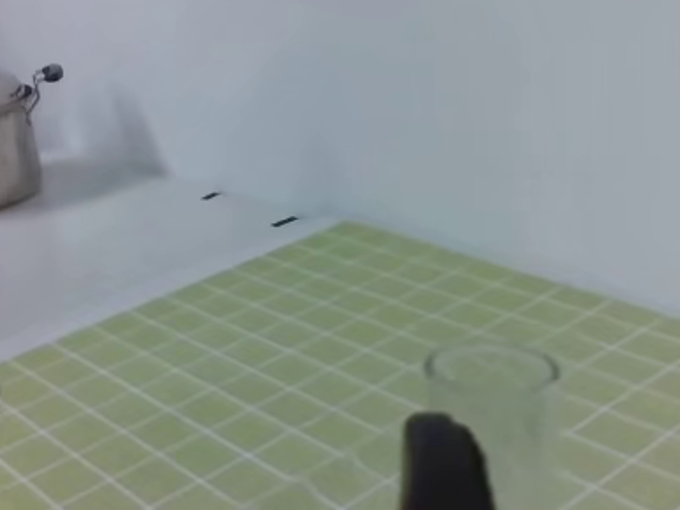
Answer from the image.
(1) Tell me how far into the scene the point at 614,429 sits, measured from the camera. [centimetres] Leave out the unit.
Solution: 71.5
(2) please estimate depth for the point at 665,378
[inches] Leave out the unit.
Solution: 30.5
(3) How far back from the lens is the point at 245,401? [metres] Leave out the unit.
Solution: 0.783
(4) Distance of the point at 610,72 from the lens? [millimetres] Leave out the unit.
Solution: 839
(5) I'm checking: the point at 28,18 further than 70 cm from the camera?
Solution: Yes.
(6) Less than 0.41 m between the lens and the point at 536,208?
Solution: No.
